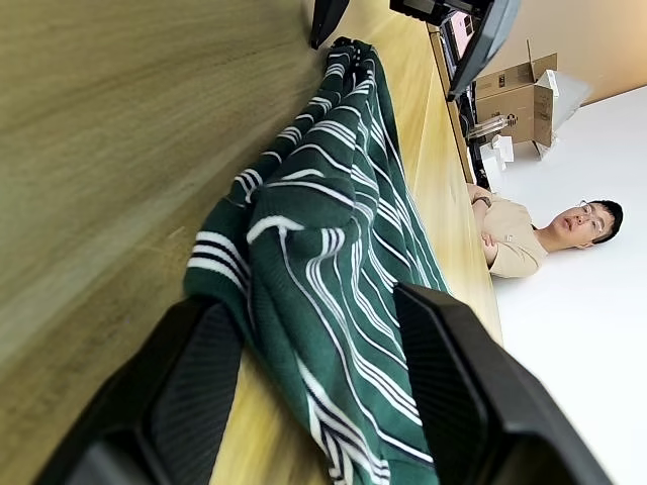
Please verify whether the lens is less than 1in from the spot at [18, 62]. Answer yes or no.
no

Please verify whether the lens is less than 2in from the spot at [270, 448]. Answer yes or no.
no

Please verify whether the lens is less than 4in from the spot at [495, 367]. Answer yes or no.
yes

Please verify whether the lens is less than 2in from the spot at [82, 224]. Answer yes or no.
no

